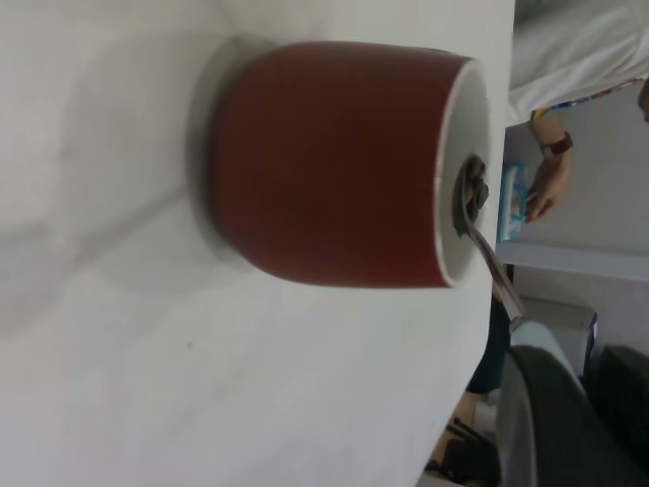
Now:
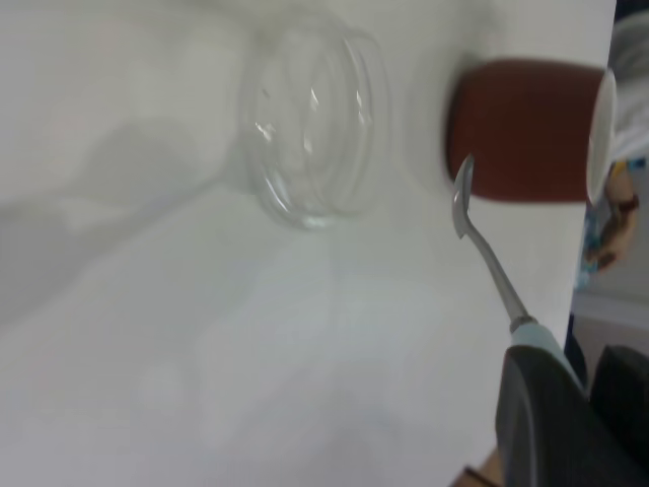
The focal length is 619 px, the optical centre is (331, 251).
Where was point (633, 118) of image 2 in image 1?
[551, 59]
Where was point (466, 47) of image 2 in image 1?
[231, 19]
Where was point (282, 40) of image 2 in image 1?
out of view
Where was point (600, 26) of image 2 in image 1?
out of view
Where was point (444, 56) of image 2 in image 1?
[169, 45]
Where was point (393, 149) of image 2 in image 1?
[40, 260]
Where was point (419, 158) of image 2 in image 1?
[137, 245]
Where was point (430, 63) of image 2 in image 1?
[126, 66]
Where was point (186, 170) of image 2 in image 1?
out of view
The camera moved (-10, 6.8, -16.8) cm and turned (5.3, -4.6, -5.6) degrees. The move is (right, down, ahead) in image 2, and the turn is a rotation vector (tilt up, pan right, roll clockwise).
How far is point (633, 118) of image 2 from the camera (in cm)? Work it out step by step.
Same point in image 1: (551, 59)
Lens distortion: small
Without the rotation = (551, 59) rotated by (-5.3, 4.6, 5.6) degrees = (618, 140)
Disparity in y = 140 - 118 = 22 px
Pixels from centre = 140 - 251 = -111 px
Depth = (focal length * move down - pixels from centre * move ahead) / disparity = (619 * 6.8 - (-111) * (-16.8)) / 22 = (4209.2 - 1864.8) / 22 = 2344.4 / 22 = 106.6 cm
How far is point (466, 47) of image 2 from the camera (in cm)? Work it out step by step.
Same point in image 1: (231, 19)
Lens distortion: small
Without the rotation = (231, 19) rotated by (-5.3, 4.6, 5.6) degrees = (303, 78)
Disparity in x = 303 - 466 = -163 px
Pixels from centre = 303 - 331 = -28 px
Depth = (focal length * move right - pixels from centre * move ahead) / disparity = (619 * (-10) - (-28) * (-16.8)) / (-163) = (-6190 - 470.4) / (-163) = -6660.4 / (-163) = 40.9 cm
